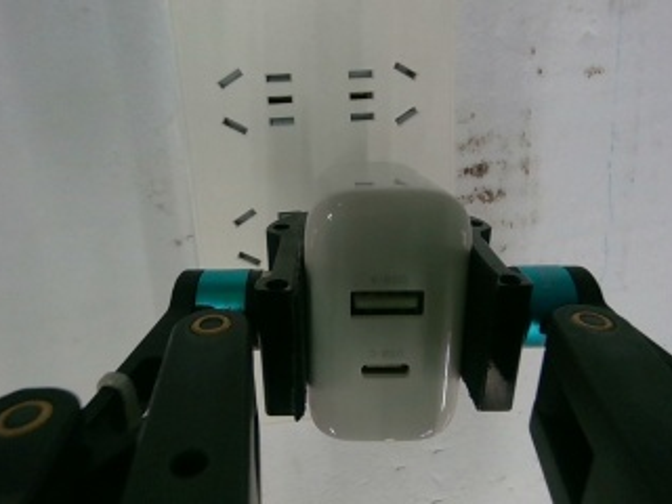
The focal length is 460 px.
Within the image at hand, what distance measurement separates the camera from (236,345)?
0.227 ft

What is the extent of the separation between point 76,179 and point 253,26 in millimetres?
84

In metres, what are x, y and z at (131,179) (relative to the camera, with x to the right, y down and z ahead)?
(-0.074, -0.026, 0.162)

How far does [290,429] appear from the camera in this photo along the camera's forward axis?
19.6 centimetres

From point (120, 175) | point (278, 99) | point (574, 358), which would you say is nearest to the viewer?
point (574, 358)

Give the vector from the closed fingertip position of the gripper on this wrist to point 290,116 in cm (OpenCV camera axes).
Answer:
(-2.1, -5.0, 2.6)

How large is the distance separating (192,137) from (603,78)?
0.160m

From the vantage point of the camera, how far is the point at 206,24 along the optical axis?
0.425 feet

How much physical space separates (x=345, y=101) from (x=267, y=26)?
3.1cm

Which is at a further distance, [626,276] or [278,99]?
[626,276]

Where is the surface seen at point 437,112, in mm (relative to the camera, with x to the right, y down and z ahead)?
(32, -44, 145)

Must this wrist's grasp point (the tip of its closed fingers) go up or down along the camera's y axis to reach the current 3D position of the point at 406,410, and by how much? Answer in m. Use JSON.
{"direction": "down", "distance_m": 0.025}

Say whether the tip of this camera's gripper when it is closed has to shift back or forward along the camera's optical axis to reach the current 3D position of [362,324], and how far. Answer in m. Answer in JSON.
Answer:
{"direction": "back", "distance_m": 0.021}

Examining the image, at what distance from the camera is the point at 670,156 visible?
194 millimetres

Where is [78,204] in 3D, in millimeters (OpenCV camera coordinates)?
(-92, -17, 161)

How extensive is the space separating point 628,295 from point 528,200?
0.230 ft

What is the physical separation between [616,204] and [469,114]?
78 millimetres

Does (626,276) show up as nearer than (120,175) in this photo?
No

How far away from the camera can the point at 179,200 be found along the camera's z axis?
16.7 centimetres

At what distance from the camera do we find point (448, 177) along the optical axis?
0.494 feet

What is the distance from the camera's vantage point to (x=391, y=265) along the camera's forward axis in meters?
0.089

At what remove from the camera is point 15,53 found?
147mm

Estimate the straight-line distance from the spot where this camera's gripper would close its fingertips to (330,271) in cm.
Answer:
2.5

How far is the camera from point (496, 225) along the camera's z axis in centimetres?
18.9

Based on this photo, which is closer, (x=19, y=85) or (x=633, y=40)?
(x=19, y=85)

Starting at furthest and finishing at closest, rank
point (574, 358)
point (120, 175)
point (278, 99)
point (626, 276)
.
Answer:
point (626, 276), point (120, 175), point (278, 99), point (574, 358)

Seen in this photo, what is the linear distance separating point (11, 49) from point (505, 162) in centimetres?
18.0
